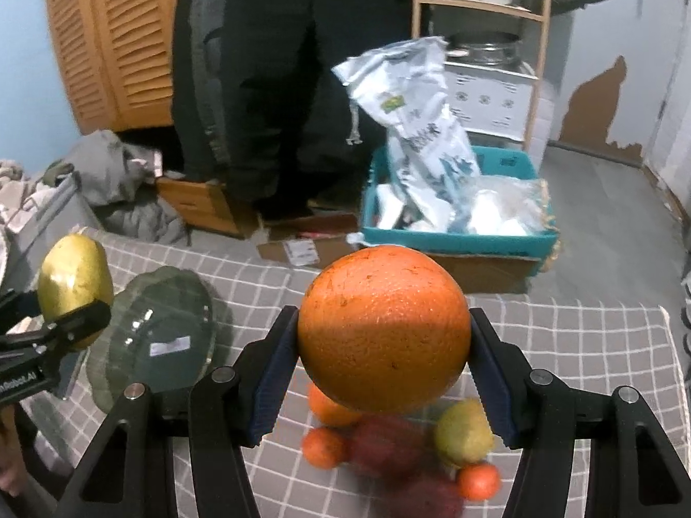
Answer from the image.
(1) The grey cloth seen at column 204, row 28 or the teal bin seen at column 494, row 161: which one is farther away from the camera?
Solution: teal bin
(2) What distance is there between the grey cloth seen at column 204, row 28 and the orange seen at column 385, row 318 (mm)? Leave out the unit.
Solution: 630
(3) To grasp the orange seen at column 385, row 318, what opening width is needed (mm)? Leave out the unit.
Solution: 56
